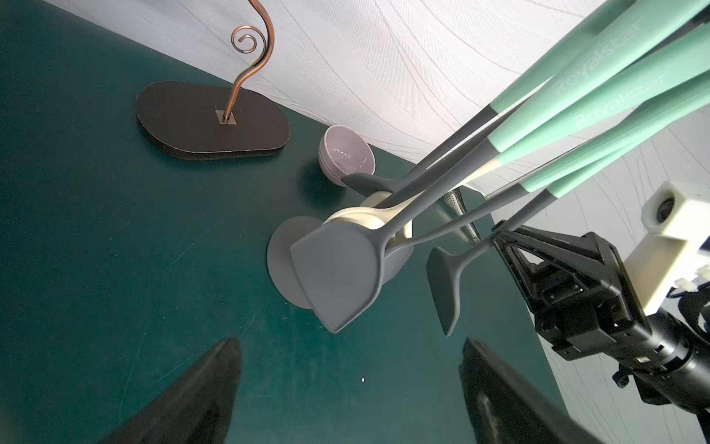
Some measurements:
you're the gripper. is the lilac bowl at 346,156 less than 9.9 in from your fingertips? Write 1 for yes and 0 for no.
0
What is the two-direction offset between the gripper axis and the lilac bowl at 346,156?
left 0.4 in and down 1.6 in
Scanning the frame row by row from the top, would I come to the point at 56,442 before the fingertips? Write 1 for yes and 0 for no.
0
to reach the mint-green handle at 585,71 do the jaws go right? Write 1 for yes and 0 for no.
1
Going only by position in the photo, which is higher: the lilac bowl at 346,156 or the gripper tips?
the lilac bowl at 346,156
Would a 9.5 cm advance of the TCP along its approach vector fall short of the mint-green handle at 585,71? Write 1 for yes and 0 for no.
0
